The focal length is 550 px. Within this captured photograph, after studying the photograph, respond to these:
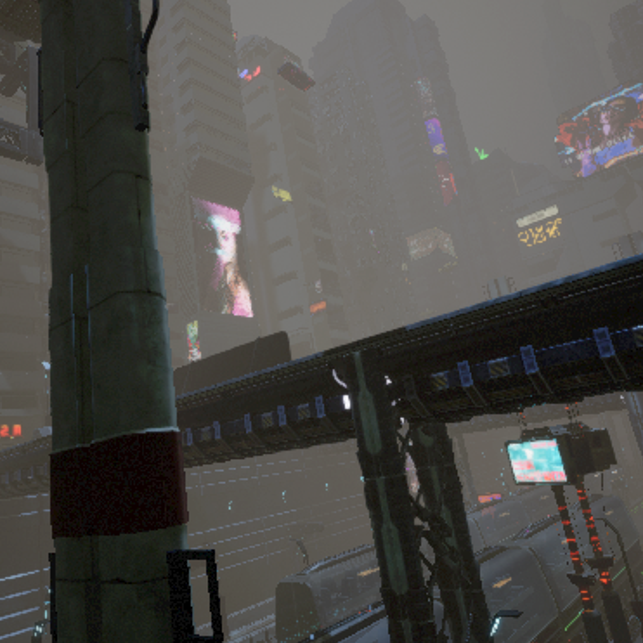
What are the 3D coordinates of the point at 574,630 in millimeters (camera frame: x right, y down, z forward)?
(10802, 13308, 25350)

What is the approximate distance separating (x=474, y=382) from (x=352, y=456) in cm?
4635

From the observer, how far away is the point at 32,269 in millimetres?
44933

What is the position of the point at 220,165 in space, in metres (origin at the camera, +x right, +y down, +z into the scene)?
(-12.32, -18.83, 65.41)

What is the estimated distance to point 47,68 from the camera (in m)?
8.92

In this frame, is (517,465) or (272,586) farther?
(272,586)

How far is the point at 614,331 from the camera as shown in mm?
10439

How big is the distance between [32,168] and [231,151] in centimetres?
2605

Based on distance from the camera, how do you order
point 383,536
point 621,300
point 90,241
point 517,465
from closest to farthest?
point 90,241 < point 621,300 < point 383,536 < point 517,465

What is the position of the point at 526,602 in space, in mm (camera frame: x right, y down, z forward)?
(8663, 12047, 25016)

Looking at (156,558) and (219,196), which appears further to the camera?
(219,196)

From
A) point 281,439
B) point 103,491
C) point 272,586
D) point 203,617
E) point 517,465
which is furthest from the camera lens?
point 272,586

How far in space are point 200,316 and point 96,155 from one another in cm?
5381

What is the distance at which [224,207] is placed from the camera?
73.8 m

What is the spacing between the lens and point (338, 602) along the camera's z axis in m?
26.5

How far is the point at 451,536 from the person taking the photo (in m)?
13.9

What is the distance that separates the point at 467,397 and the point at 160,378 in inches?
295

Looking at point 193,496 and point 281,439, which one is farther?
point 193,496

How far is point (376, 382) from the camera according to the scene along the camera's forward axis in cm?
1341

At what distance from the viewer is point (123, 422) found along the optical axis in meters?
6.52

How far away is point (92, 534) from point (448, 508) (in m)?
10.1

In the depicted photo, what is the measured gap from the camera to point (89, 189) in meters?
7.70

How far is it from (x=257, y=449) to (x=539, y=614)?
16156 millimetres
